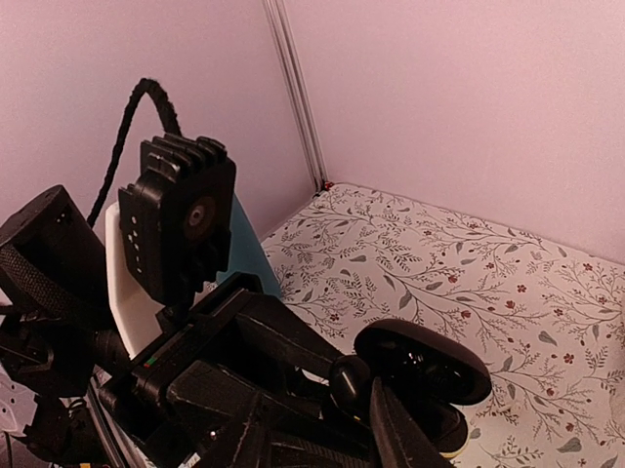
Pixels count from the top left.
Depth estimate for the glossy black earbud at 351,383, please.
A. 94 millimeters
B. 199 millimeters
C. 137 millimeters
A. 94 millimeters

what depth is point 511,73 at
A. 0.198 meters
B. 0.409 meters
B. 0.409 meters

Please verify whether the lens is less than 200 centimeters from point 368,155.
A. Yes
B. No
A. Yes

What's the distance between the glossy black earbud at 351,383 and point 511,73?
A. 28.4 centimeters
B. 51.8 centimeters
B. 51.8 centimeters

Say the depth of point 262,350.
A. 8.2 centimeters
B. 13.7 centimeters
B. 13.7 centimeters

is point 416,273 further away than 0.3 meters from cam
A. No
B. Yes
B. Yes

